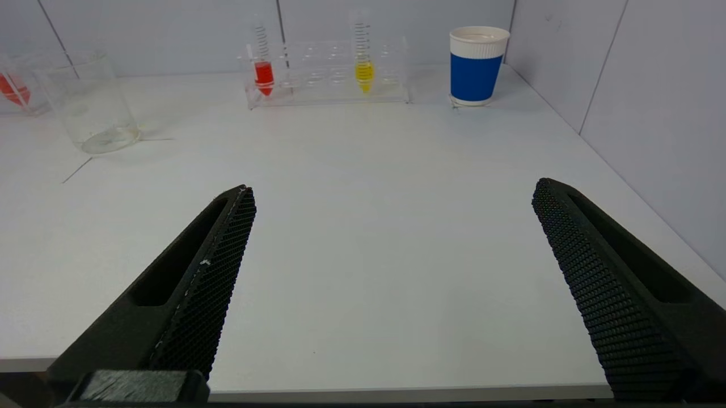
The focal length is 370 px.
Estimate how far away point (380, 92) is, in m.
0.547
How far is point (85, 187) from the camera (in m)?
0.396
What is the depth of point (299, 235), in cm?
32.2
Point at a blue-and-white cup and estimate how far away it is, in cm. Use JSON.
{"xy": [477, 41], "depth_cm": 45.8}
